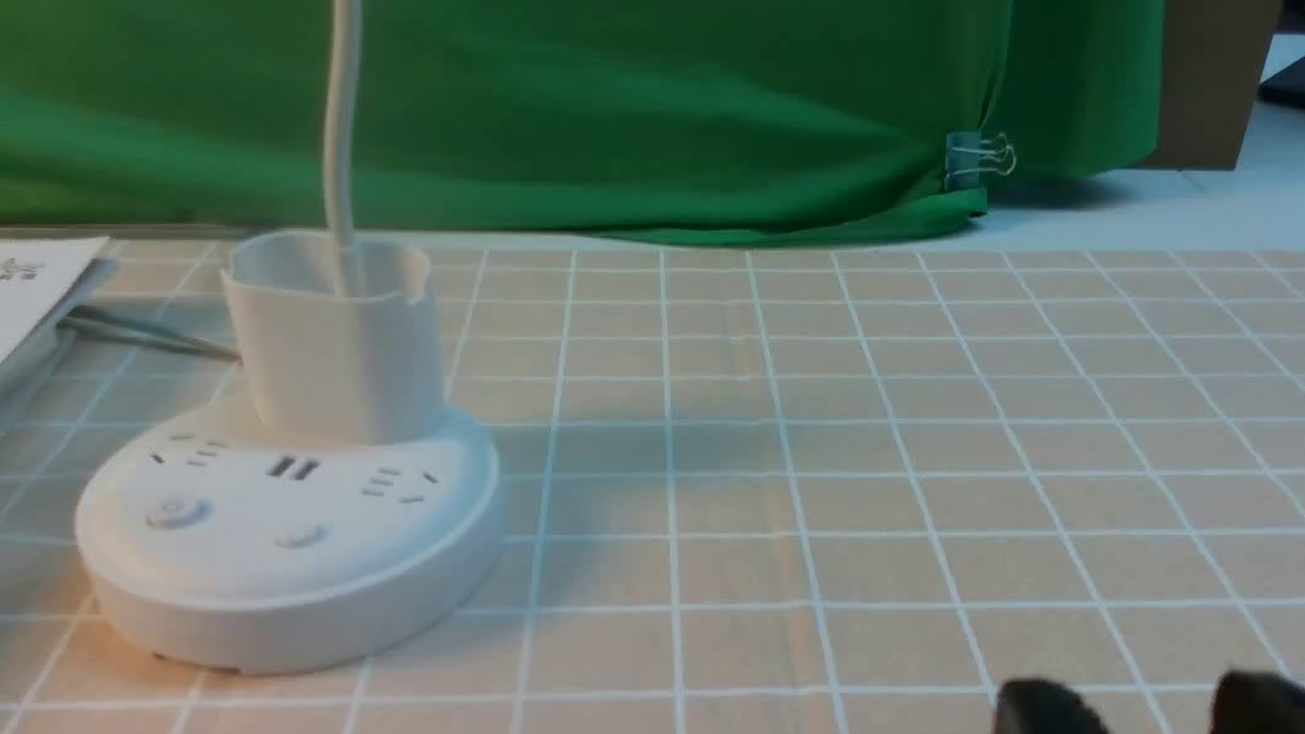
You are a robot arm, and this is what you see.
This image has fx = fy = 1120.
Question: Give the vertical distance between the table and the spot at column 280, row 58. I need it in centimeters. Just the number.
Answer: 8.7

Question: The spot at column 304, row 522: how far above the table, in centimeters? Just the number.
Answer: 3.2

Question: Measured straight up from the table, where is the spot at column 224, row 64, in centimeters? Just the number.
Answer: 8.3

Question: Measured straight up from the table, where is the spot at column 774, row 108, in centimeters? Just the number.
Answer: 7.0

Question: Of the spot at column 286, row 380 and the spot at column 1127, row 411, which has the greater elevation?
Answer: spot at column 286, row 380

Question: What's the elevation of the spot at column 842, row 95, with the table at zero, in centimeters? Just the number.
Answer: 7.7

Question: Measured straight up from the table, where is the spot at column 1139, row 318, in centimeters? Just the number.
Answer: 0.0

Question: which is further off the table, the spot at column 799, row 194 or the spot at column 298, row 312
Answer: spot at column 298, row 312

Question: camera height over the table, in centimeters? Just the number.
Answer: 24.6

